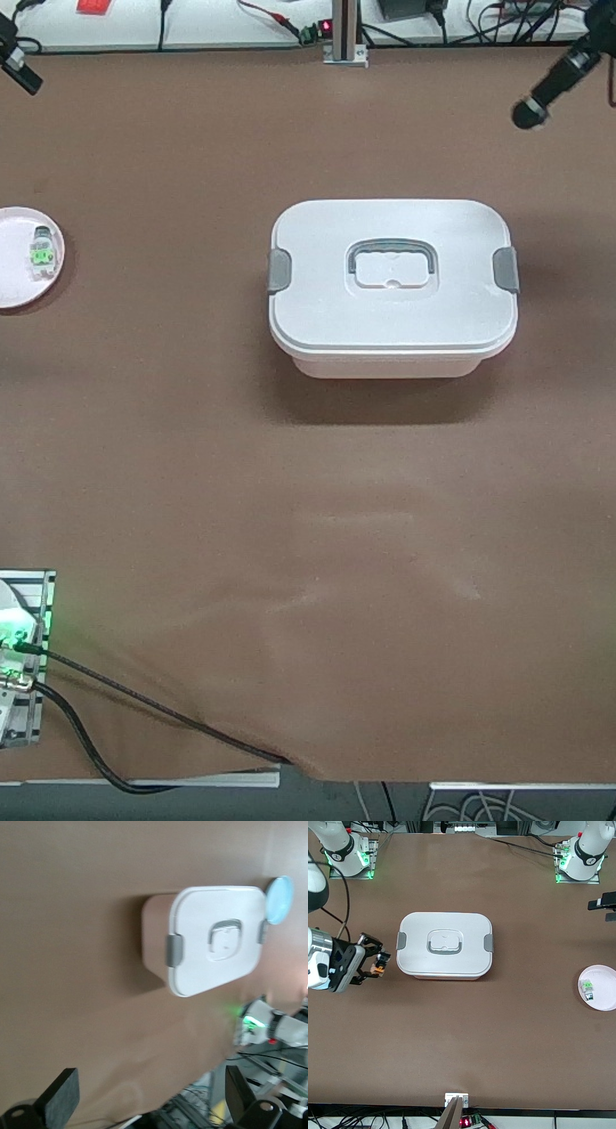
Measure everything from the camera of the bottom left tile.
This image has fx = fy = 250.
**In this picture, the box at 216,939 is left of the gripper or right?**
right

**How far is it, along the gripper's heading, from the fingertips to the box at 216,939, in inches?**
about 16.2 inches

**Check the wrist cam and decide if the hand goes up or down to aim at the box at 216,939.**
up

